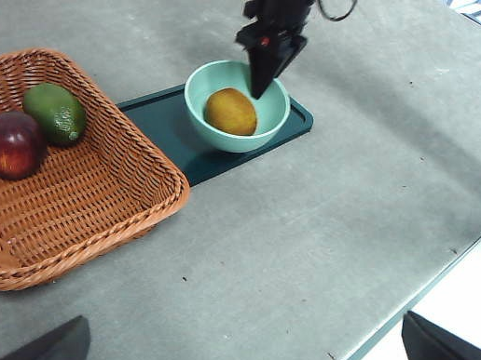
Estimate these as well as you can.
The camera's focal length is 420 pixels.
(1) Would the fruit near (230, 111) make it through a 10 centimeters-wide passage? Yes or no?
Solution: yes
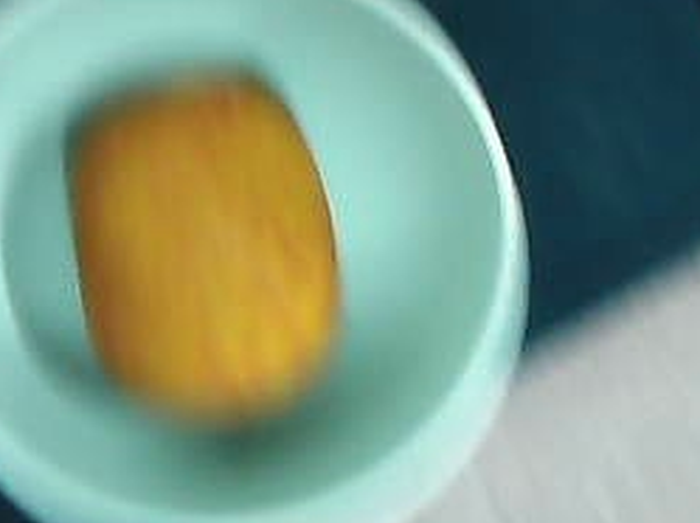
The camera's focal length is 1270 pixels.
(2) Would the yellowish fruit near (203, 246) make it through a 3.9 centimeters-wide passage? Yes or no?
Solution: no
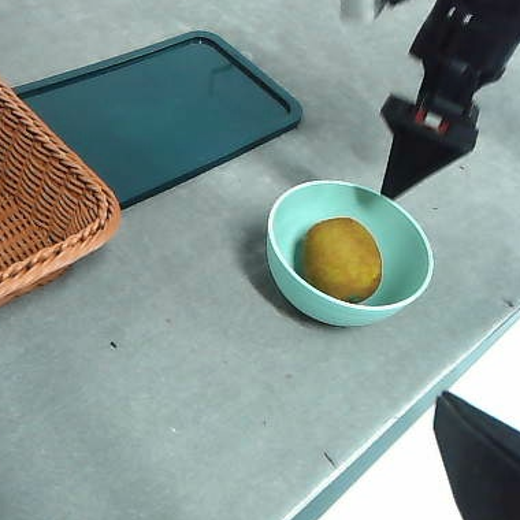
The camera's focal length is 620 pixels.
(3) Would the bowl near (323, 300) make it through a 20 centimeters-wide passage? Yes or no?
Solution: yes
